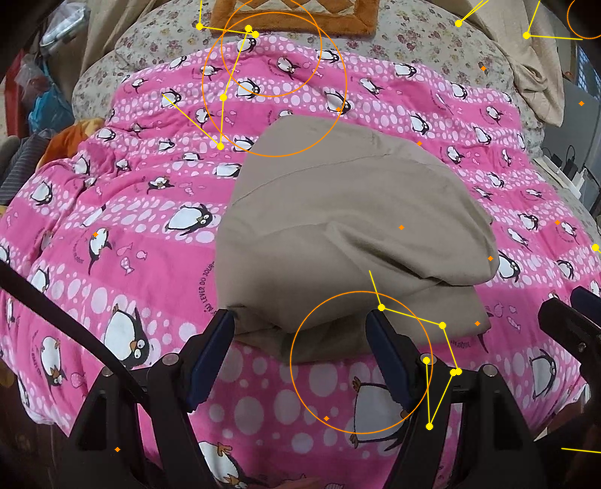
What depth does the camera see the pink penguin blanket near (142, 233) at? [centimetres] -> 19.9
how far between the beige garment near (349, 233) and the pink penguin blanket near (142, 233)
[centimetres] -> 20.4
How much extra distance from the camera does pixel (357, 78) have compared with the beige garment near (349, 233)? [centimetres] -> 25.2
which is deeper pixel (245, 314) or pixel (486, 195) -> pixel (486, 195)
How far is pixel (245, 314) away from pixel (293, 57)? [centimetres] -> 47.8
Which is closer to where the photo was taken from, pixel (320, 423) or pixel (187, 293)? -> pixel (320, 423)
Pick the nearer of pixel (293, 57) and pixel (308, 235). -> pixel (308, 235)
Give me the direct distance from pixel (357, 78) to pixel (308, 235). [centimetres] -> 45.1
